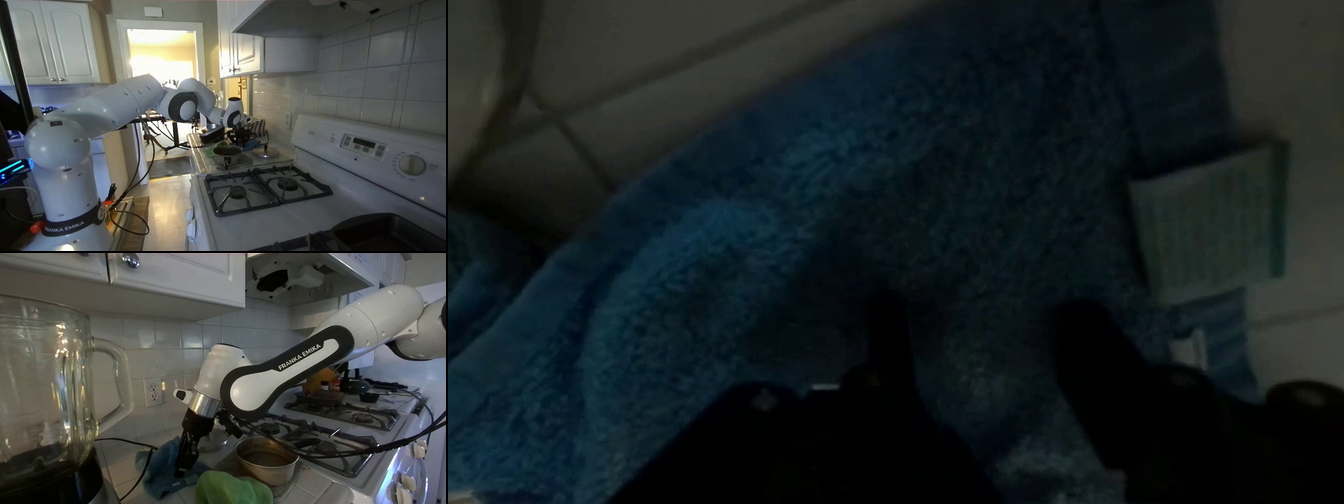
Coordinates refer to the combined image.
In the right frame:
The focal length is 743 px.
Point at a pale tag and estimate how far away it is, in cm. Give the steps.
Location: (1211, 225)
Edges: (1141, 248), (1285, 207)
Size in pixels = sqrt((1285 - 1141)^2 + (248 - 207)^2) = 150 px
Actual size ≈ 2.7 cm
Depth = focal length * actual size / size in pixels = 743 * 2.7 / 150 = 13.4 cm
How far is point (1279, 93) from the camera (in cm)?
13.1
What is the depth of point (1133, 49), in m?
0.123
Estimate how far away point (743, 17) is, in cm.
12.9
